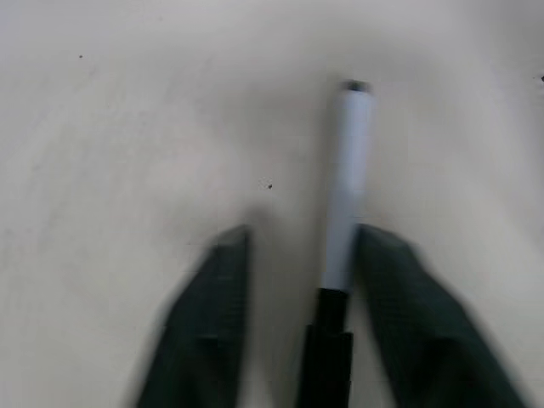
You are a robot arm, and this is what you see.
Query: What distance separates the white marker @ column 347, row 169 from the camera?
Result: 0.105 metres
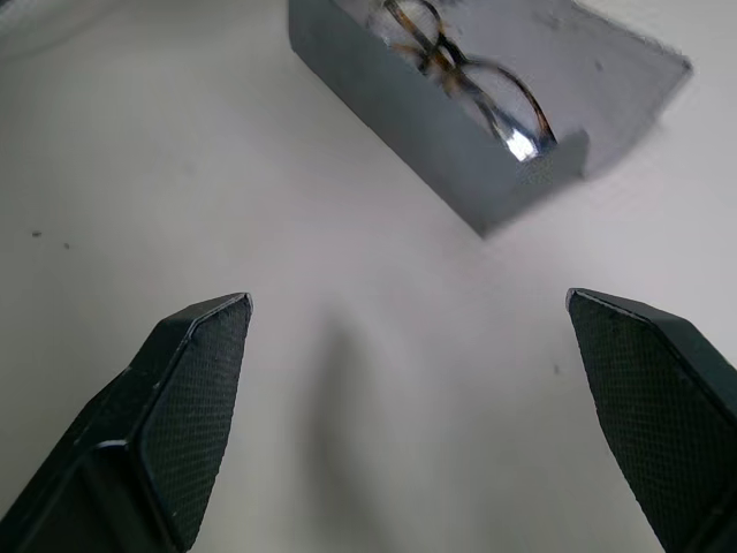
Query: What distance separates the case @ column 461, row 161 from the camera?
Result: 0.175 metres
